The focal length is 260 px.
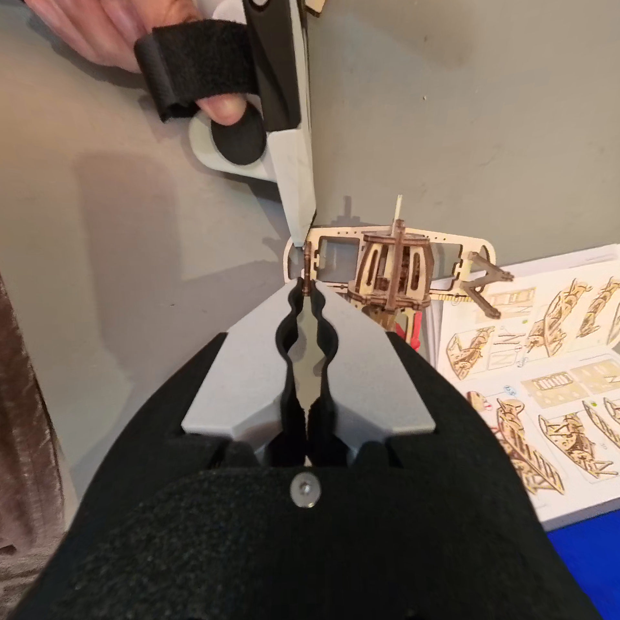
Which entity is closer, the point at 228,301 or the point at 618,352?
the point at 228,301

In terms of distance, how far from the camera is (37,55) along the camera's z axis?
137 millimetres

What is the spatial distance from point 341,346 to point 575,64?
26.2cm

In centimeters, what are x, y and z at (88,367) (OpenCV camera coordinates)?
(-14.5, 3.7, 17.0)

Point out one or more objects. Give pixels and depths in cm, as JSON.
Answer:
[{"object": "grey table", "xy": [134, 234], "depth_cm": 16.0}, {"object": "barrel assembly", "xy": [389, 268], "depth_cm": 13.8}, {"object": "panel", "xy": [335, 234], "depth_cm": 16.0}, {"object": "open instruction booklet", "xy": [536, 369], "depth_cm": 21.3}]

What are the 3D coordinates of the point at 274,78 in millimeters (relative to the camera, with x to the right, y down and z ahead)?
(-13, -85, 95)

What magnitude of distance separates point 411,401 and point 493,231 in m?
0.182

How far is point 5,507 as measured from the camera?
8.04 inches

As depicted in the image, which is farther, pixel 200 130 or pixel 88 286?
pixel 88 286

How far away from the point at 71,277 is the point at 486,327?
276 mm

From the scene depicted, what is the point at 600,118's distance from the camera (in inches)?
7.34

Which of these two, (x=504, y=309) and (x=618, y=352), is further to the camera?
(x=618, y=352)

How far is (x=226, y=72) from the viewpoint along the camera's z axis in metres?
0.097

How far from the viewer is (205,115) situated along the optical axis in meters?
0.121

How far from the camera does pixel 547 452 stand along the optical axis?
0.586 ft

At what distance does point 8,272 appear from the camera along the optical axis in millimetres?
154

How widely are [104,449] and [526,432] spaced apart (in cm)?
29.7

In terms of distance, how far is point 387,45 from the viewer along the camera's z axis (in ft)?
0.523
